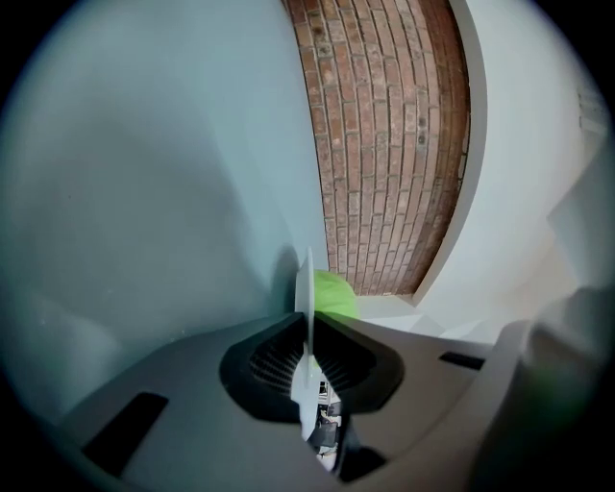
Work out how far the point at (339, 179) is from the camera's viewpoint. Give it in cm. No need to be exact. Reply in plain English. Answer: From the lens, the point at (339, 179) is about 56 centimeters away.
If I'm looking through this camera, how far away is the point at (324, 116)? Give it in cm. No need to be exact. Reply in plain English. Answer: Seen from the camera, the point at (324, 116) lies at a depth of 42 centimeters.
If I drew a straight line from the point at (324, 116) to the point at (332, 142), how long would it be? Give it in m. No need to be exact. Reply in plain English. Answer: Between the point at (324, 116) and the point at (332, 142), the distance is 0.10 meters.
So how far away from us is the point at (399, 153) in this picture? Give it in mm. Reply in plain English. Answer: The point at (399, 153) appears at a camera distance of 459 millimeters.
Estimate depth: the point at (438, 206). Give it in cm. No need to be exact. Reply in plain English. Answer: Relative to the camera, the point at (438, 206) sits at a depth of 55 centimeters.
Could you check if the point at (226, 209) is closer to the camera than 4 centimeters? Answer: No.
